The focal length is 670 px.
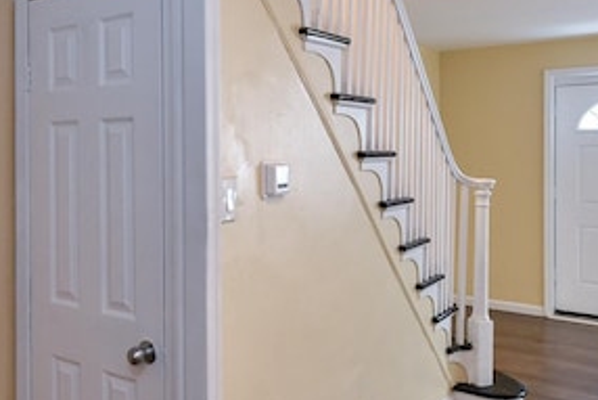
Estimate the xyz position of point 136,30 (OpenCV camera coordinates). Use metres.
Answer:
(-0.43, -0.44, 1.74)

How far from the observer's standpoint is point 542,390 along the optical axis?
4.05 metres

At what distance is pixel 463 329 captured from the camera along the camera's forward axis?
11.7 feet

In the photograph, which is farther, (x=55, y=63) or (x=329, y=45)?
(x=329, y=45)

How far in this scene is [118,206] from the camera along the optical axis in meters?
1.78

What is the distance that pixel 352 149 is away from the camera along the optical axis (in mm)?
2461

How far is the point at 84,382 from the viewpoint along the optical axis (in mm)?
1833

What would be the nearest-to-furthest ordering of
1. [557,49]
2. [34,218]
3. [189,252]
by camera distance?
[189,252] → [34,218] → [557,49]

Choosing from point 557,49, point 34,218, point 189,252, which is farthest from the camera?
point 557,49

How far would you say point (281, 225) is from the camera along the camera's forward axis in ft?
6.54

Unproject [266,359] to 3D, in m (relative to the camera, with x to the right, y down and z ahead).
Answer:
(-0.10, 0.46, 1.90)

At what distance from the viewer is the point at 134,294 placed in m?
1.74

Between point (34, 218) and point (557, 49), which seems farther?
point (557, 49)

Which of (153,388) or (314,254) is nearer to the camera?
(153,388)

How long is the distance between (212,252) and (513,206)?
15.8 ft

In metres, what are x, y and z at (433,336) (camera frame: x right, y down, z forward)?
(0.61, 0.65, 3.24)

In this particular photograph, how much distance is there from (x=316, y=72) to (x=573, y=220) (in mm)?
4224

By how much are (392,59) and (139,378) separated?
1.76 metres

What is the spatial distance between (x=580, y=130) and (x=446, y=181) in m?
2.76

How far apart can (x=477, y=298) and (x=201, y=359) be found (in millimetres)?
2121

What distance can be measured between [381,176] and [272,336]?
974mm

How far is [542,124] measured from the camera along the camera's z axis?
5.87m

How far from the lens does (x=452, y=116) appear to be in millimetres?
6253
